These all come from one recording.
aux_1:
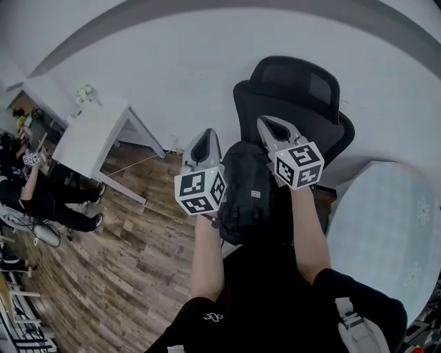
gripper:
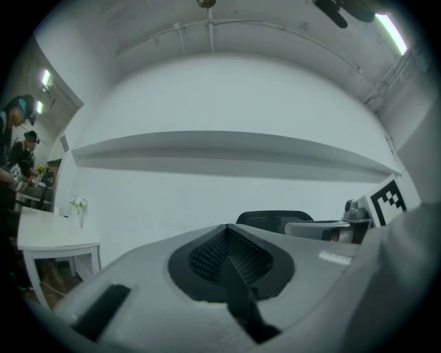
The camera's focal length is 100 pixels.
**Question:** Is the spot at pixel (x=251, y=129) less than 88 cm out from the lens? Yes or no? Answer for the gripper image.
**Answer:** Yes.

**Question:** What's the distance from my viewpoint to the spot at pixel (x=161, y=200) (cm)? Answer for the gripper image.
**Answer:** 53.3 cm.

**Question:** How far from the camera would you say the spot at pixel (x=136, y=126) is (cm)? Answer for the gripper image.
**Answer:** 49.8 cm.

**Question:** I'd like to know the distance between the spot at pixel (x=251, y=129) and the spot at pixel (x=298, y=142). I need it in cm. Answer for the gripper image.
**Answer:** 26.9 cm.

